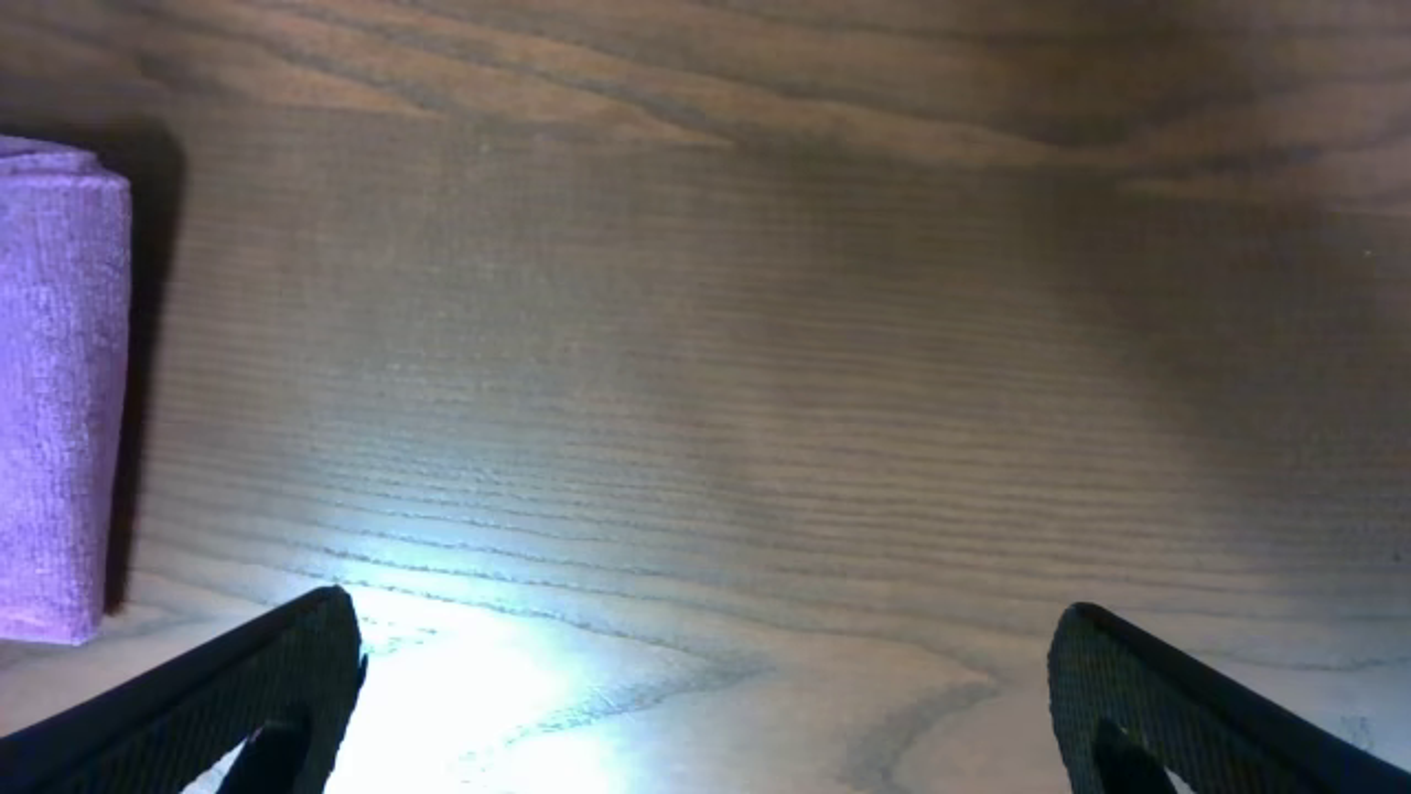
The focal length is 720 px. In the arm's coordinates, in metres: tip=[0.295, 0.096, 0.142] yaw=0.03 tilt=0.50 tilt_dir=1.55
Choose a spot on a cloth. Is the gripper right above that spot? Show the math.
Cloth: pixel (67, 206)
Going straight down, the gripper lands at: (686, 524)
Gap right in the picture ≈ -0.193 m
Gap up in the picture ≈ 0.100 m
Picture right, in the arm's axes = (cos(yaw), sin(yaw)) = (cos(0.03), sin(0.03)) = (1.000, 0.030)
Picture up, in the arm's axes = (-sin(yaw), cos(yaw)) = (-0.030, 1.000)
Move = gap right · picture right + gap up · picture up = -0.193 · (1.000, 0.030) + 0.100 · (-0.030, 1.000) = (-0.196, 0.094) m
New position = tip + move = (0.295, 0.096) + (-0.196, 0.094) = (0.099, 0.190) m
Distance to move = √((-0.196)² + 0.094²) = 0.217 m
Lined up (within 0.02 m)? 0.217 ≥ 0.02, so no
